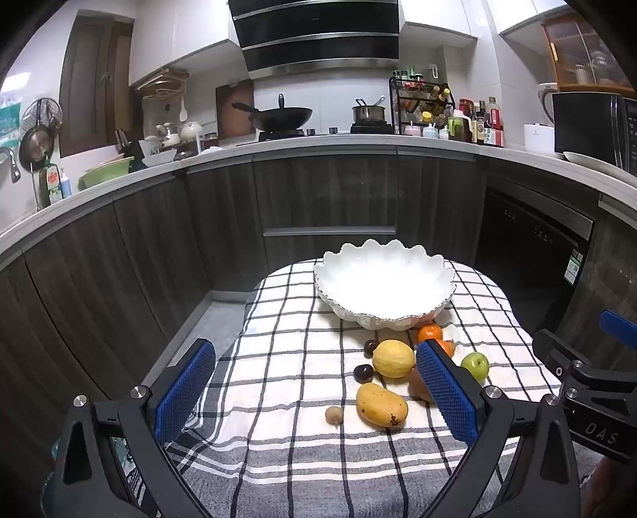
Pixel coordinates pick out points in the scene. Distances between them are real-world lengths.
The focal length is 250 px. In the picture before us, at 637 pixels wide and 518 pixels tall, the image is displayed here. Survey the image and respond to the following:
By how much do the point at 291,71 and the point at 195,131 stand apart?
2.344 ft

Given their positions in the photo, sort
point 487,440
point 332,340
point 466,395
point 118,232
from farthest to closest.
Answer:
1. point 118,232
2. point 332,340
3. point 466,395
4. point 487,440

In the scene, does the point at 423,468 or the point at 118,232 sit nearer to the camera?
the point at 423,468

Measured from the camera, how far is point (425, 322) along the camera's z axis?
1.265ft

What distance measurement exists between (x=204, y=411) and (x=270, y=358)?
0.141 m

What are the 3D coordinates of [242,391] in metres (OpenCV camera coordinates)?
(-0.108, 0.177, 0.316)

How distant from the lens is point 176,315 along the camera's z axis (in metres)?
1.003

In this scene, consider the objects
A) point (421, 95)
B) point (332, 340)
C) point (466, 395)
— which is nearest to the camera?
point (466, 395)

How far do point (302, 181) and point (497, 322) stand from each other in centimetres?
85.2

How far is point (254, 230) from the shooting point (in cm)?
109.1

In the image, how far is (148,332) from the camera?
0.802 metres

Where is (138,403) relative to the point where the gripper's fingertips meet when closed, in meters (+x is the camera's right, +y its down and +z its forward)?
(-0.058, 0.009, -0.075)

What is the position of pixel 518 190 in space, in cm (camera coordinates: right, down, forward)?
(68.1, -27.0, 57.7)

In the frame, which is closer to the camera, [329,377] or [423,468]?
[423,468]

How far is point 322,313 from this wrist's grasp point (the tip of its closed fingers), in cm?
34.7

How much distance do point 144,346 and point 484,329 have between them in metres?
1.099

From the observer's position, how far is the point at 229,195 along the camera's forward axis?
101.6 centimetres

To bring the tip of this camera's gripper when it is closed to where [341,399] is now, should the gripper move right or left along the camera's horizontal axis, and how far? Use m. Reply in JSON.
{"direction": "right", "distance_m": 0.036}

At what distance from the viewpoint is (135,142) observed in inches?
40.79

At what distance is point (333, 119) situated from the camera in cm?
127.5

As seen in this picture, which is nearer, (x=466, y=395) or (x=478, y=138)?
(x=466, y=395)

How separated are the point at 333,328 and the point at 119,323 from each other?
2.505ft

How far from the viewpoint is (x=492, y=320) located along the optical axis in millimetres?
391

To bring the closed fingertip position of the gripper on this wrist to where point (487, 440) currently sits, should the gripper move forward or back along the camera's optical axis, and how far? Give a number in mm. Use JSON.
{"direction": "back", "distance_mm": 89}

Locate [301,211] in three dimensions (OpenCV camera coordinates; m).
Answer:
(-0.063, -0.253, 1.022)

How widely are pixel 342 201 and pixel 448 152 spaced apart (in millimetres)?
499

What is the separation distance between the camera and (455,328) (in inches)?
15.54
